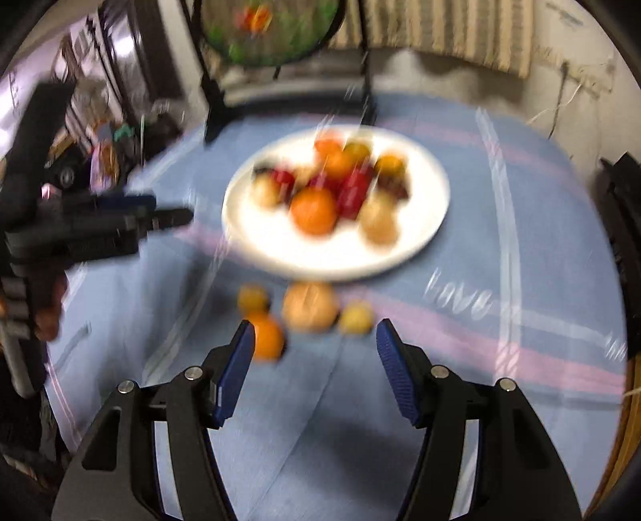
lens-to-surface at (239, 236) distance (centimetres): 23.6
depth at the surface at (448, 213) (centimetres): 24.4
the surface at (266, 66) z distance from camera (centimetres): 34.9
